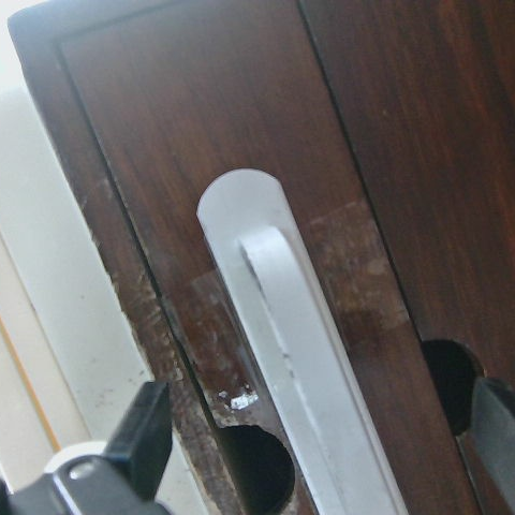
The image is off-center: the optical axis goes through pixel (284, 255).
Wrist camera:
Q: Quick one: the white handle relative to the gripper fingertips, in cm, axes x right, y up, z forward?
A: -0.8, 1.0, -1.8
